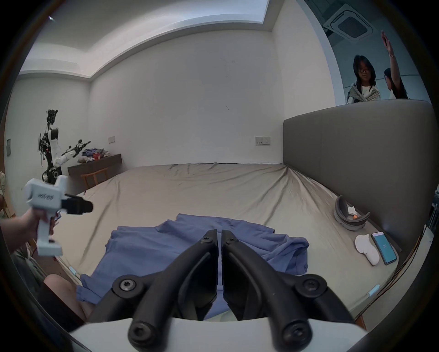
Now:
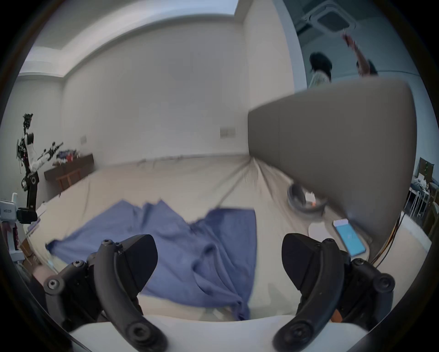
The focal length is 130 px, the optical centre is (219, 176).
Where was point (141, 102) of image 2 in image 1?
[175, 105]
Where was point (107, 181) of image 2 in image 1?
[138, 183]
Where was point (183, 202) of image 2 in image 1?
[233, 212]
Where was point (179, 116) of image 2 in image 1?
[214, 123]
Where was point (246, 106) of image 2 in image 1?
[281, 115]
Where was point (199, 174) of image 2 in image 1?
[240, 182]
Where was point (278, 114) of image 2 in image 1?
[320, 126]
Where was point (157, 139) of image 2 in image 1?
[190, 144]
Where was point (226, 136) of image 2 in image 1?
[261, 145]
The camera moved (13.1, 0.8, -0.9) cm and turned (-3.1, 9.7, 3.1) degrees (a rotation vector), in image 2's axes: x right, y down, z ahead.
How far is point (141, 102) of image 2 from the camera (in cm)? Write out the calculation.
Same point in image 1: (175, 105)
Lens distortion: too large to triangulate
Estimated depth ~ 119.5 cm
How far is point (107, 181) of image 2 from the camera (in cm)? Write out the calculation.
Same point in image 1: (138, 183)
Lens distortion: too large to triangulate
Estimated depth ~ 82.2 cm
